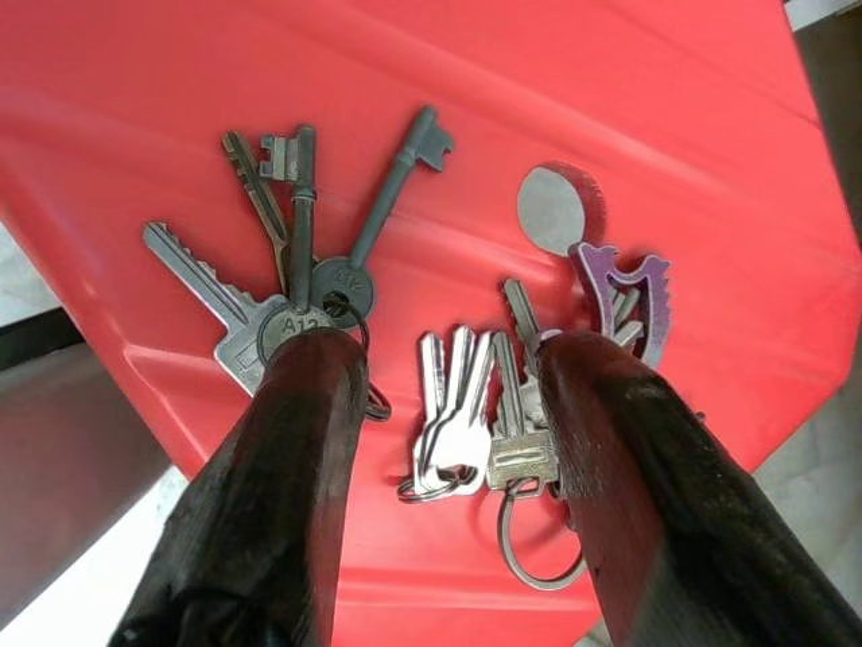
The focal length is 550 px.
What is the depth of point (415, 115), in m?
0.143
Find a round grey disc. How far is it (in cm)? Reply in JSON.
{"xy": [552, 209], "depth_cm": 15.9}
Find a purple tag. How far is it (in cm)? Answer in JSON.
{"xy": [621, 301], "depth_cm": 16.8}
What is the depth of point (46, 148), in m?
0.117
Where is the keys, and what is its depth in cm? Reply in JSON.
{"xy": [465, 406], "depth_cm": 14.9}
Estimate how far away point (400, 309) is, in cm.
14.4
